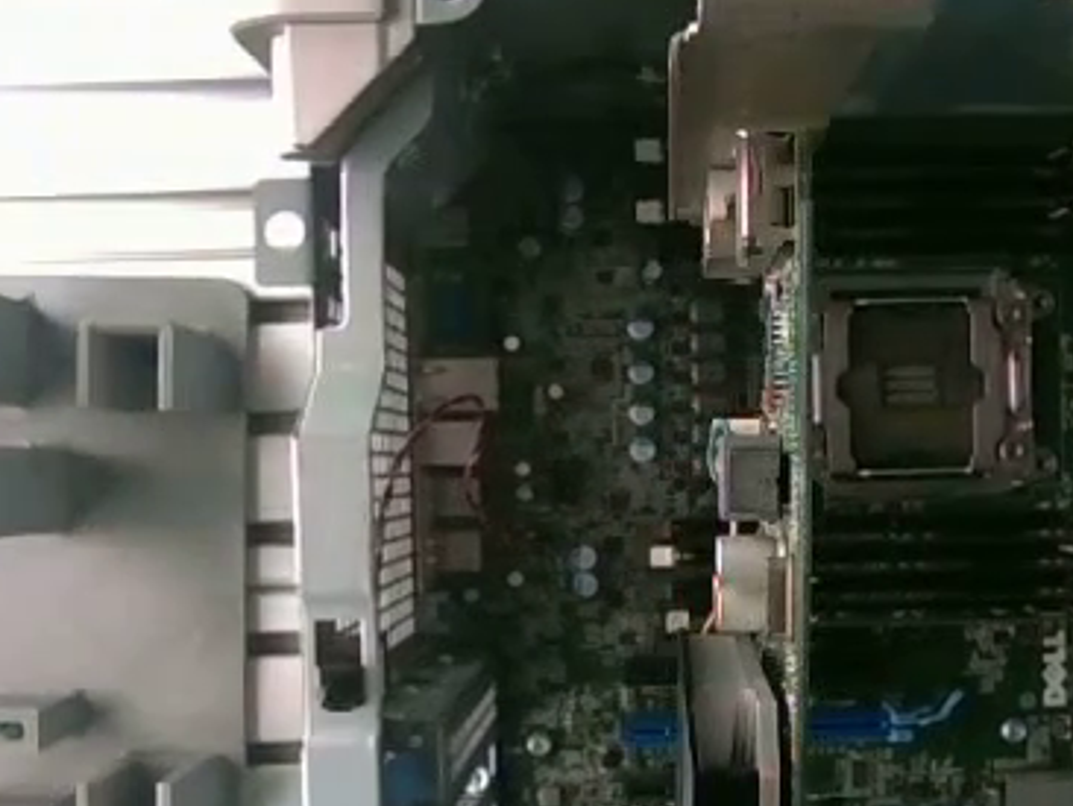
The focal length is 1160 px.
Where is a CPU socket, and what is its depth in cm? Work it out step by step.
Position in the image: (927, 359)
Opposite edges: (924, 277), (932, 494)
Apparent size = √((932 − 924)² + (494 − 277)²) = 217 px
Actual size ≈ 7.4 cm
Distance = focal length × actual size ÷ apparent size = 1160 × 7.4 ÷ 217 = 39.6 cm
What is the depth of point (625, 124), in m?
0.387
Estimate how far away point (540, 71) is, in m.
0.340
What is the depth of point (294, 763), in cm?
41.4
